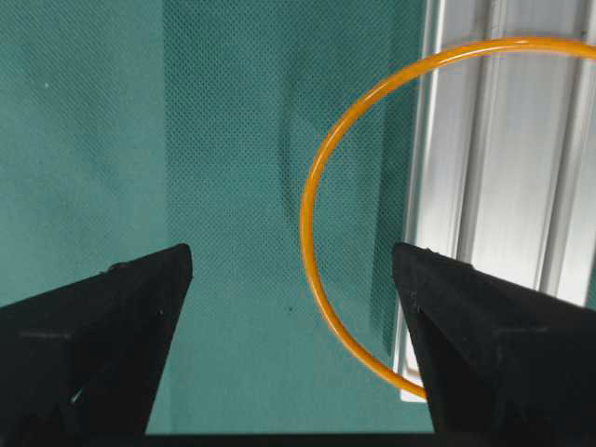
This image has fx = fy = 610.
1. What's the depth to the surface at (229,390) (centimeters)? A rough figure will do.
26 centimeters
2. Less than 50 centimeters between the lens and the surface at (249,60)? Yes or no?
yes
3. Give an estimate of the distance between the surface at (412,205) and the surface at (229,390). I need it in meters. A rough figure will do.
0.11 meters
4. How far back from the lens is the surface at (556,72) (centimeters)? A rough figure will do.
19 centimeters
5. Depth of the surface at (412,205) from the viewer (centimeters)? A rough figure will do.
22 centimeters
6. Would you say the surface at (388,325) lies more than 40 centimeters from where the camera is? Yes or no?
no
